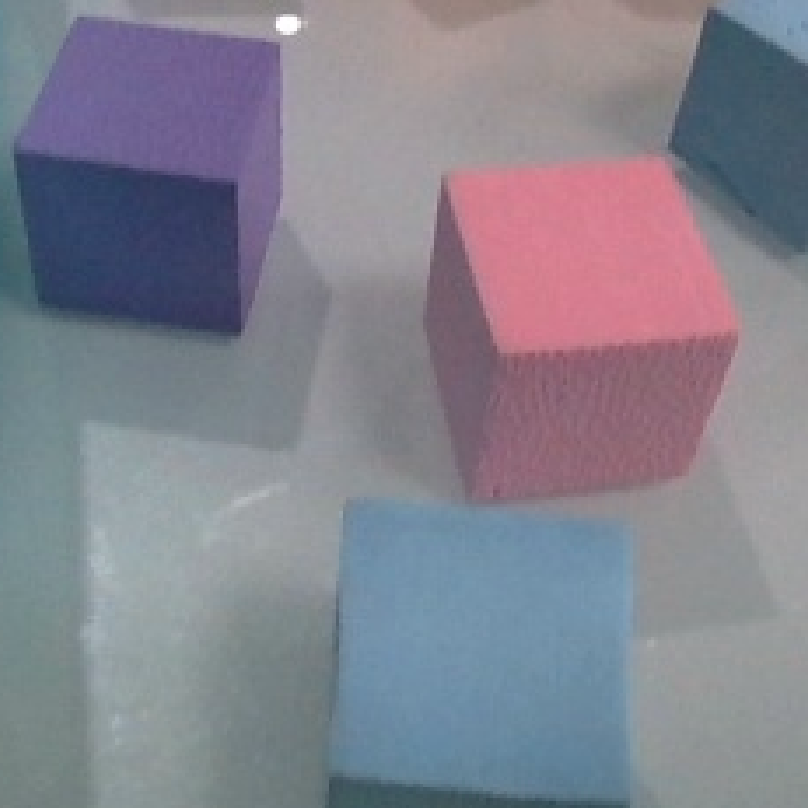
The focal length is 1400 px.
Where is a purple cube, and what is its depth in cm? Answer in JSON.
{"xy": [148, 152], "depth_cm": 34.9}
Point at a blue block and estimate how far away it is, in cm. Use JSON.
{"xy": [484, 764], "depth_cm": 25.0}
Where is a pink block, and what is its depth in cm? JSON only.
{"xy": [575, 295], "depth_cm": 32.4}
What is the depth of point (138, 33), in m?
0.382
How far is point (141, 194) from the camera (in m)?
0.351
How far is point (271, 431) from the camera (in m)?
0.374
